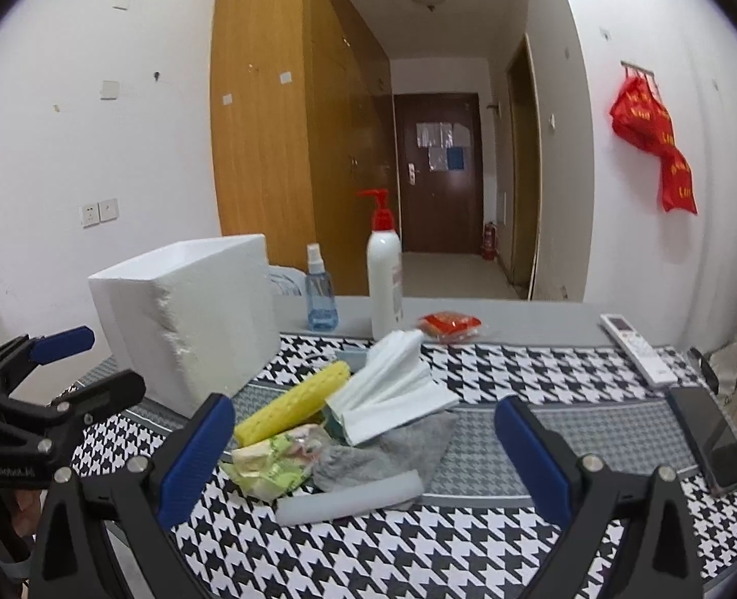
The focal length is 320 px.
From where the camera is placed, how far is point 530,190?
233.3 cm

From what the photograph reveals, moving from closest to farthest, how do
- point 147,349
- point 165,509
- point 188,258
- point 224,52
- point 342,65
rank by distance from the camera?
point 165,509 → point 147,349 → point 188,258 → point 224,52 → point 342,65

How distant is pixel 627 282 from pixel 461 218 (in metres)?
2.73

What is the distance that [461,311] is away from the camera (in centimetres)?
50.1

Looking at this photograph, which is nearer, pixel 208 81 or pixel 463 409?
pixel 463 409

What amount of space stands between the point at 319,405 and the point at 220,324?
5.34 inches

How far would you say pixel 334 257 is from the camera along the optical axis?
1738 mm

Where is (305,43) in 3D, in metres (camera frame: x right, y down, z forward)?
(-0.302, -1.264, 1.142)

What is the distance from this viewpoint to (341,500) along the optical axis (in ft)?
0.62

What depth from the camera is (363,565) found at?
0.15 meters

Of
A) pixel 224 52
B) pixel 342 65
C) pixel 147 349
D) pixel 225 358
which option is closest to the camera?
pixel 147 349

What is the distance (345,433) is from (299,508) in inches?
2.94

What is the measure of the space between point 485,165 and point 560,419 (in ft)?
12.21

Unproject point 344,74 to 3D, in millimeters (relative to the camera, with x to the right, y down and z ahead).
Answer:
(-153, -1483, 1676)

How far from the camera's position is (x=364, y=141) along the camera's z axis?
2.22 metres

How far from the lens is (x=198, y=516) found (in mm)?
174

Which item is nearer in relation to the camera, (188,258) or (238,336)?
(238,336)

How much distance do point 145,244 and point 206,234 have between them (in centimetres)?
42.2

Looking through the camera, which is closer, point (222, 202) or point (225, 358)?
point (225, 358)

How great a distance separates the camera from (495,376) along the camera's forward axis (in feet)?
1.08

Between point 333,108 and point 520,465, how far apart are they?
6.250 ft

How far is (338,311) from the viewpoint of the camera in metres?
0.53

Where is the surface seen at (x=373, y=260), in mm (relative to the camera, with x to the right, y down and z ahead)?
(6, -47, 384)
